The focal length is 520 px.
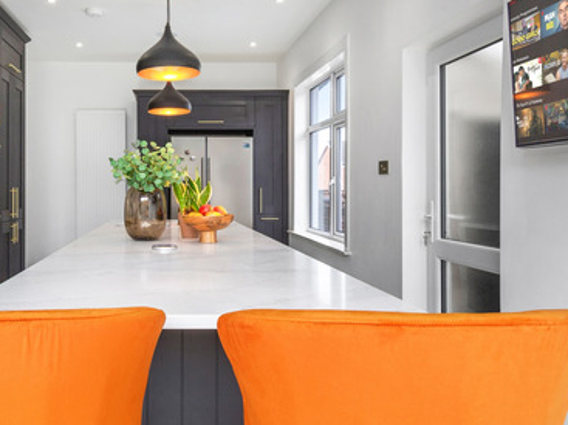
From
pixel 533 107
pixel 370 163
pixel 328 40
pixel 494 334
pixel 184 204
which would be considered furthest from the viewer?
pixel 328 40

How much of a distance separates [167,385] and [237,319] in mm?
573

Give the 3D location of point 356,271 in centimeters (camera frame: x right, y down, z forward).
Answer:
(49, 42, 407)

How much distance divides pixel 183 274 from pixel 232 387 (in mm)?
350

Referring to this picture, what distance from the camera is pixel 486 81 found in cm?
261

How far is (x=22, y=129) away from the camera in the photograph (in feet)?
15.5

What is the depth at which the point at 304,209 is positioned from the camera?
19.3ft

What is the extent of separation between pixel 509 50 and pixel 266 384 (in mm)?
1795

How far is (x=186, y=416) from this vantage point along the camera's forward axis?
127cm

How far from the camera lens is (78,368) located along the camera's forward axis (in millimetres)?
722

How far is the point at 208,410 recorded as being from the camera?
1271 mm

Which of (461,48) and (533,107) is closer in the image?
(533,107)

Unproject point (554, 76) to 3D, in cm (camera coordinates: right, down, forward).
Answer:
(85, -45, 188)

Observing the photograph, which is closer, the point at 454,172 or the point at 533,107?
the point at 533,107

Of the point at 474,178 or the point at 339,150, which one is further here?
the point at 339,150

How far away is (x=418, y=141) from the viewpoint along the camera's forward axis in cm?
319

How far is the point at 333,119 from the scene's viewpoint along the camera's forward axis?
15.7 feet

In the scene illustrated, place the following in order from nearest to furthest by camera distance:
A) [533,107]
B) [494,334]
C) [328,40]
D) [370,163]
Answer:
[494,334]
[533,107]
[370,163]
[328,40]

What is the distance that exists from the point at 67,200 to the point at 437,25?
457 cm

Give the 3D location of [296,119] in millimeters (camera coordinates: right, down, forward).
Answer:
(97, -1033, 5803)

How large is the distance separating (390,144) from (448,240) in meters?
0.70

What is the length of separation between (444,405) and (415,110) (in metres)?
2.60

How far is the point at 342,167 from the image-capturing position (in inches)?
186
